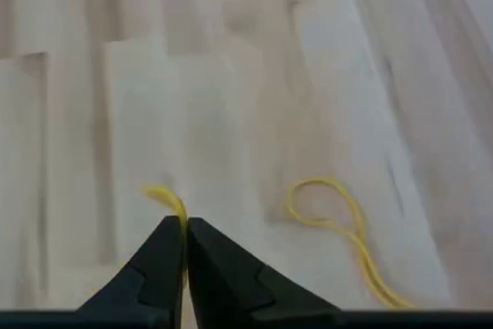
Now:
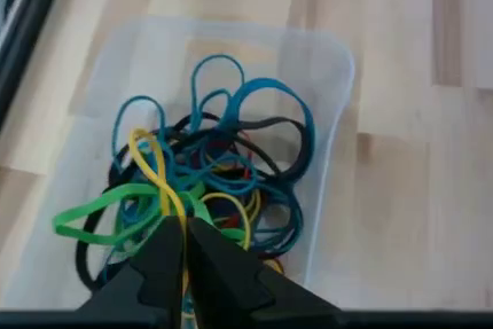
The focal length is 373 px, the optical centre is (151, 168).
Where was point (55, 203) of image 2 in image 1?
out of view
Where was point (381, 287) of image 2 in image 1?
out of view
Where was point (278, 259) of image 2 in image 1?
out of view
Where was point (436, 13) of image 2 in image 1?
out of view
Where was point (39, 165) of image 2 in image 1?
out of view
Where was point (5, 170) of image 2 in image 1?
out of view
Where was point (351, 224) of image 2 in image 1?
out of view
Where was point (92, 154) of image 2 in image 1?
out of view
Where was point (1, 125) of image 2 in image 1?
out of view
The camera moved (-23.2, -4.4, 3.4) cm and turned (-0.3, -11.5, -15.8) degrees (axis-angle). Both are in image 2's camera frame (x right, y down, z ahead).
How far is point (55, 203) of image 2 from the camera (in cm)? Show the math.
Match in image 1: out of view, so can't triangulate
Depth by eye ≈ 28.1 cm
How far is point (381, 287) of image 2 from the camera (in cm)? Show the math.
Match in image 1: out of view, so can't triangulate
Depth by eye ≈ 21.8 cm
